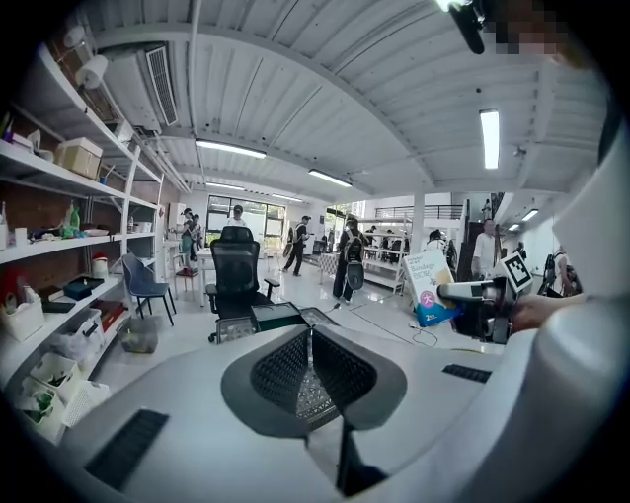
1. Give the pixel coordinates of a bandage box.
(428, 286)
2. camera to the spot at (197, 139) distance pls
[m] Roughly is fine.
1.6 m.
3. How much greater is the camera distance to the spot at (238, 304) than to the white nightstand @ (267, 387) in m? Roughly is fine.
Not in frame.
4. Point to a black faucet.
Not in the image.
